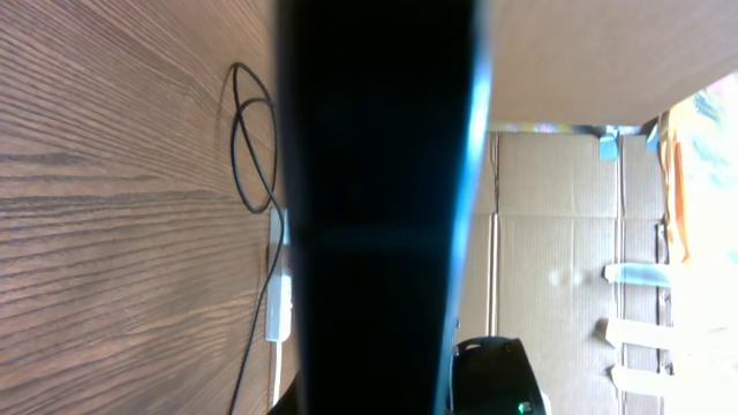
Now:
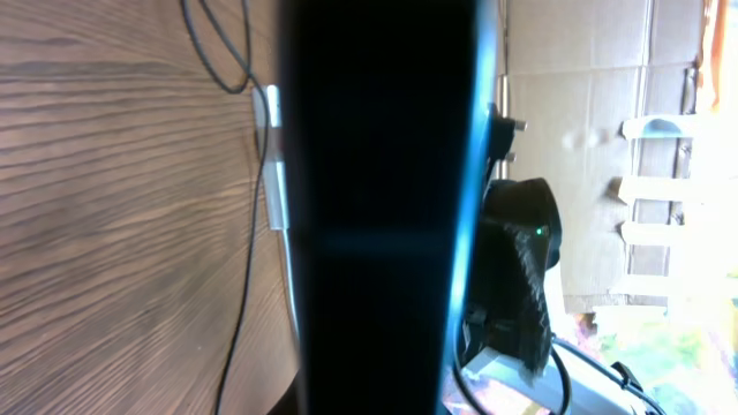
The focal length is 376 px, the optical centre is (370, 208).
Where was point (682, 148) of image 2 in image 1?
[662, 296]
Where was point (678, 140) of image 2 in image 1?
[657, 288]
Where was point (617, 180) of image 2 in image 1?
[603, 321]
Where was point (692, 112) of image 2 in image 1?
[667, 263]
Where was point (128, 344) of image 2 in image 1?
out of view
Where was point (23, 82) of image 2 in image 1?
[111, 209]
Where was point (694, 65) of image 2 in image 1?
[663, 222]
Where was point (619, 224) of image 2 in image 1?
[609, 367]
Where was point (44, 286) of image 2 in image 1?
[72, 384]
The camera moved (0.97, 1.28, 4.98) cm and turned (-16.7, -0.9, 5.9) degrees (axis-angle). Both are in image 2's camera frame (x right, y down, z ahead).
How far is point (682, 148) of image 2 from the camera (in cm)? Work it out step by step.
Match in image 1: (662, 296)
Lens distortion: small
Without the rotation = (662, 296) rotated by (16.7, 0.9, -5.9) degrees = (669, 155)
Parallax in x = 669 - 682 = -13 px
Pixels from centre = 669 - 370 = 299 px
Depth = (focal length · move right - pixels from centre · move ahead) / parallax = (376 · 0.97 - 299 · 4.98) / (-13) = (364.72 - 1489.02) / (-13) = -1124.3 / (-13) = 86.5 cm
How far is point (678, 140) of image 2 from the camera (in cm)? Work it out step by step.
Match in image 1: (657, 288)
Lens distortion: small
Without the rotation = (657, 288) rotated by (16.7, 0.9, -5.9) degrees = (665, 147)
Parallax in x = 665 - 678 = -13 px
Pixels from centre = 665 - 370 = 295 px
Depth = (focal length · move right - pixels from centre · move ahead) / parallax = (376 · 0.97 - 295 · 4.98) / (-13) = (364.72 - 1469.1) / (-13) = -1104.38 / (-13) = 85.0 cm
